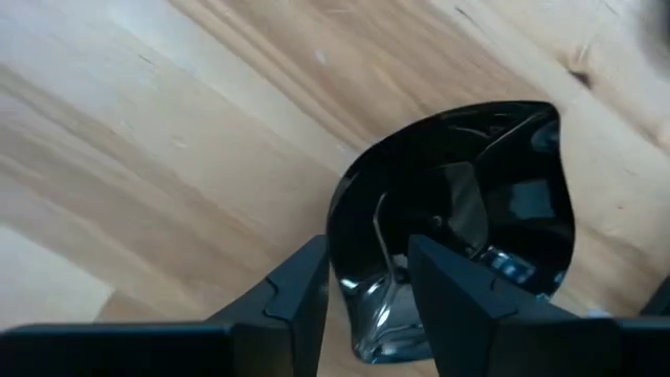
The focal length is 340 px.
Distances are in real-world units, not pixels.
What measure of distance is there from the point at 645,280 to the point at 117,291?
0.761ft

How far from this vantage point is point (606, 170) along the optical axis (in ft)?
0.484

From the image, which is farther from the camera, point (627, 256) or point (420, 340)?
point (627, 256)

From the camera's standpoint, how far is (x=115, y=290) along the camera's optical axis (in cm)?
13.5

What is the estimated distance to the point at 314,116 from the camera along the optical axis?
0.134 m

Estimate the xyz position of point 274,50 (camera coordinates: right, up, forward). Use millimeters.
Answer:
(-26, 53, 130)

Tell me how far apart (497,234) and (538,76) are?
6.9 centimetres

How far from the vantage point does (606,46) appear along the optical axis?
14.1cm

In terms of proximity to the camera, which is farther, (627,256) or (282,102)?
(627,256)

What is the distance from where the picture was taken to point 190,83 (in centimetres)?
12.9

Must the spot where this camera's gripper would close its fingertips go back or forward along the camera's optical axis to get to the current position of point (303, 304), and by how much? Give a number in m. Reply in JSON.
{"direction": "back", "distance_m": 0.045}

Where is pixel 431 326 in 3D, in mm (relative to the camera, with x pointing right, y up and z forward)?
(23, -35, 86)

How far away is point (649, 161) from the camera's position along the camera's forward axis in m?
0.149

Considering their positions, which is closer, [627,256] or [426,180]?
[426,180]

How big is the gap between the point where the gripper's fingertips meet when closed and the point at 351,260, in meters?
0.014

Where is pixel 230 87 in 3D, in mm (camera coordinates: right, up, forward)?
(-43, 39, 130)

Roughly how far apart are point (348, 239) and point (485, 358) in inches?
2.50

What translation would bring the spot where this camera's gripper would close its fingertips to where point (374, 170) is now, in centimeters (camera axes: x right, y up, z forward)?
(0.1, 2.5, 0.9)

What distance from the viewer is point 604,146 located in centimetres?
14.6

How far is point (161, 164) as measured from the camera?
0.430ft

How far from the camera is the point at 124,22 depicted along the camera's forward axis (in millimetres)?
124

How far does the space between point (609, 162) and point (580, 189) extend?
0.68 inches

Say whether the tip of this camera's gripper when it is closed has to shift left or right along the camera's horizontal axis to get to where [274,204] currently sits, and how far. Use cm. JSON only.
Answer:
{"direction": "left", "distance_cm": 3.8}

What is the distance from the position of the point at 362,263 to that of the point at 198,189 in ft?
0.231

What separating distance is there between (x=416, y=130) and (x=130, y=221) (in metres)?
0.115
